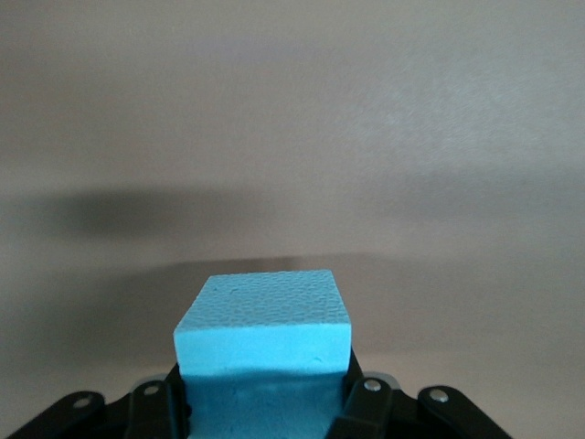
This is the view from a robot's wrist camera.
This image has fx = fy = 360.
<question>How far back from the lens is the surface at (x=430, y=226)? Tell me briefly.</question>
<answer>The depth is 225 millimetres.</answer>
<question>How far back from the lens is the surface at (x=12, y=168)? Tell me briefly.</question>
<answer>The depth is 219 millimetres.</answer>
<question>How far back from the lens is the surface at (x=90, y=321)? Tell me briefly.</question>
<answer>The depth is 235 millimetres.</answer>
